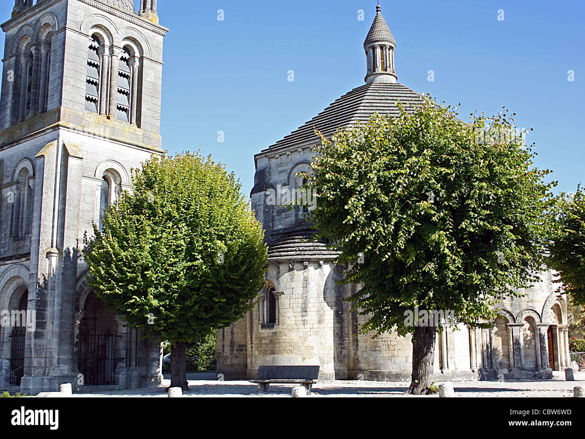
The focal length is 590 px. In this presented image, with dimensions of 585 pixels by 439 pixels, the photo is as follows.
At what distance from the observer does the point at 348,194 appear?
1908cm

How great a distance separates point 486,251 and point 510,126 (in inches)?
169

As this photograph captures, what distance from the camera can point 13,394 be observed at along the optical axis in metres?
24.7

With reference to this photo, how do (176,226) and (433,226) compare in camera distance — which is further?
(176,226)

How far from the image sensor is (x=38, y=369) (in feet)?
81.7

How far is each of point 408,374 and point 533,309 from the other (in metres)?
8.62

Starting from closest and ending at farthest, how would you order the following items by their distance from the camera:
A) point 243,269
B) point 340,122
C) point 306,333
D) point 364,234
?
point 364,234
point 243,269
point 306,333
point 340,122

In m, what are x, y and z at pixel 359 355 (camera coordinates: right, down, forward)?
(3.13, 6.36, 27.55)

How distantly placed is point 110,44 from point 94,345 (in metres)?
15.3

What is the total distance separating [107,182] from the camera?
96.7ft

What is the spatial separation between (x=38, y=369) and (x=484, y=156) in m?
19.8

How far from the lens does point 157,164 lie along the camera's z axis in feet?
83.9

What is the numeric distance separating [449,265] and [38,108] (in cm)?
2249

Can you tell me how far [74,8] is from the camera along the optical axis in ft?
94.9

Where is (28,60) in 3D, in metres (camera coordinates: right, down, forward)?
(-13.77, -8.33, 30.66)

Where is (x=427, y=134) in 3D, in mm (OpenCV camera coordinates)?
(4389, -2761, 19056)

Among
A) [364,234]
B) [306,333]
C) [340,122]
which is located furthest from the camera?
[340,122]

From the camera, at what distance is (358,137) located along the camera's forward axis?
66.3ft

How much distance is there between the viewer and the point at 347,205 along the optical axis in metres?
18.3

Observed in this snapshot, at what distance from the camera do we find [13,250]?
28333 mm

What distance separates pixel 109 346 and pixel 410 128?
18.8 metres

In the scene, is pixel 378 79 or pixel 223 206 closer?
pixel 223 206

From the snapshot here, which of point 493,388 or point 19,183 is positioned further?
point 19,183
